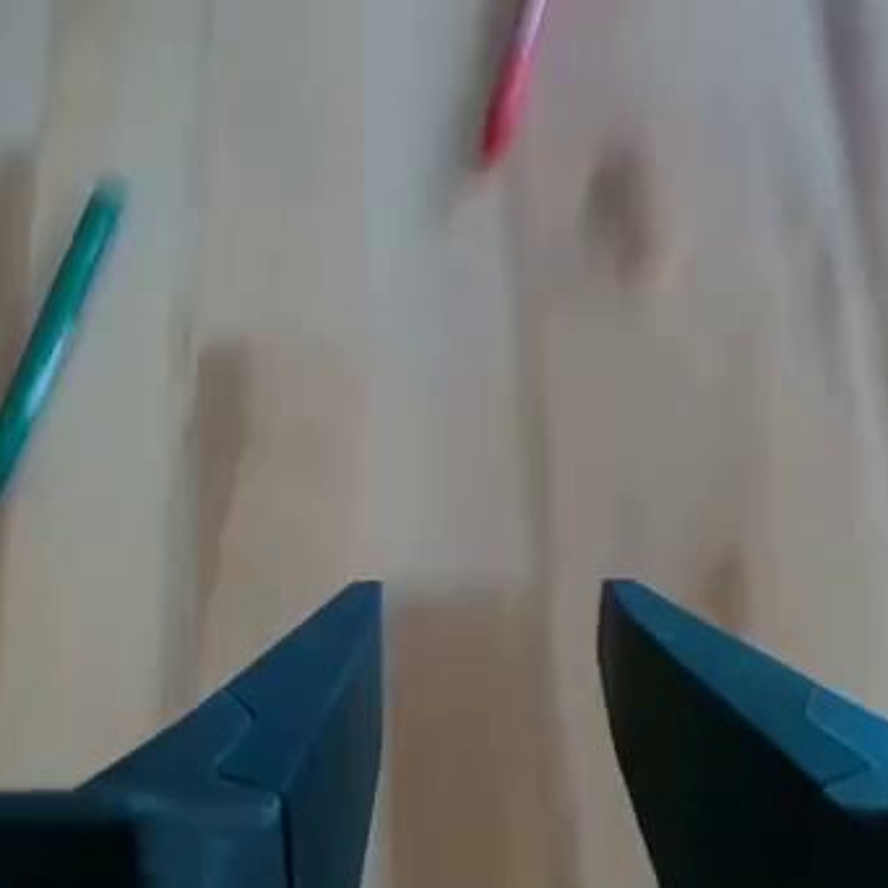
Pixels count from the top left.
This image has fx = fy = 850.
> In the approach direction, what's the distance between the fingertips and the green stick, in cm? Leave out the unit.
10.5
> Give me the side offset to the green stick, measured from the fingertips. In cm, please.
left 10.1
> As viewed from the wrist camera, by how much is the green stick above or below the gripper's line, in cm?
up 1.3
